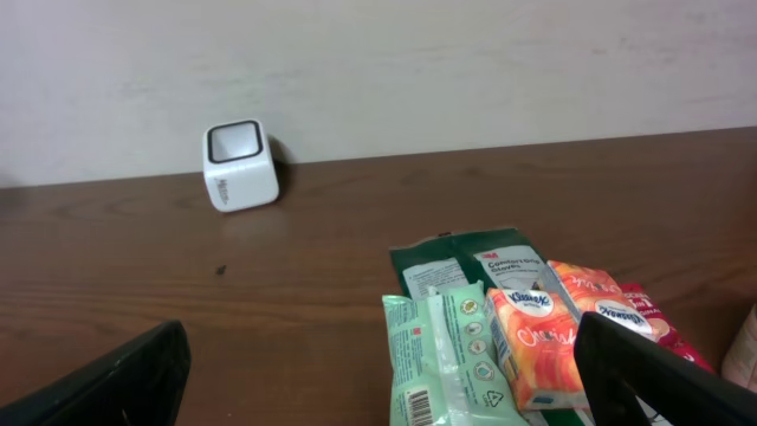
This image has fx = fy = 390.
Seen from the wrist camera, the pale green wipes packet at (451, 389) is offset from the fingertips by 46 mm to the right.
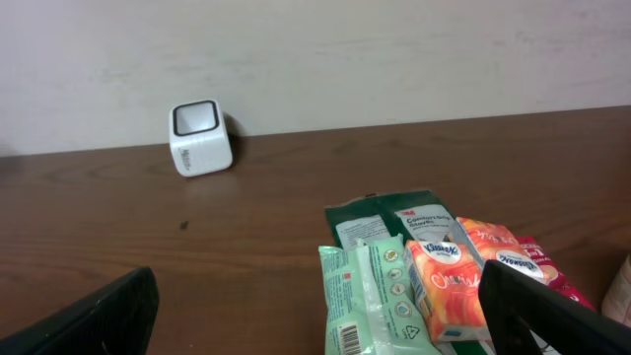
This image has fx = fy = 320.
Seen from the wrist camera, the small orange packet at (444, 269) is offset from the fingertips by 101 mm to the right.
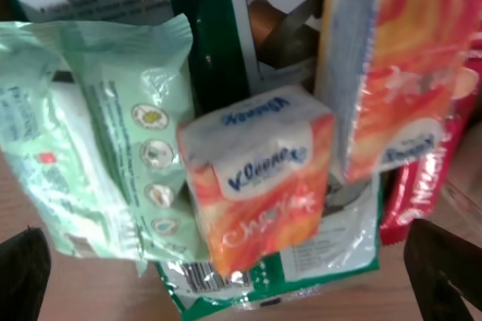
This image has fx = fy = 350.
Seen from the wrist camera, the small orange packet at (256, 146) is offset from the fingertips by 12 mm to the right.
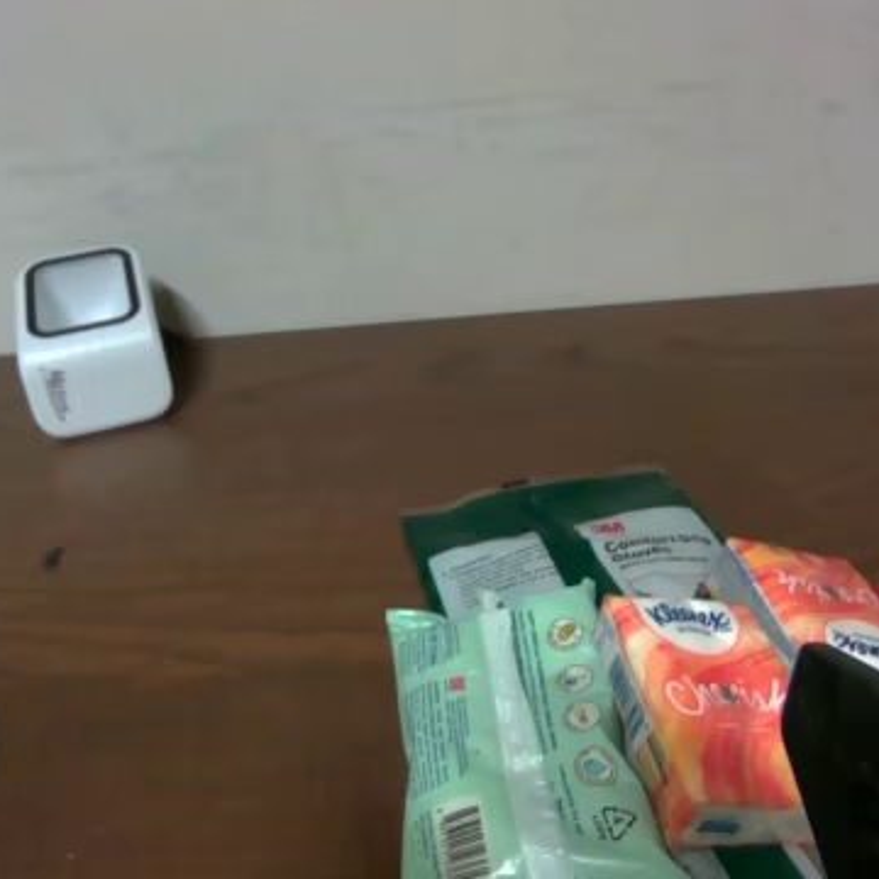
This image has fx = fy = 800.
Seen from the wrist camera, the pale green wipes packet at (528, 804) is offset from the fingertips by 46 mm to the right.
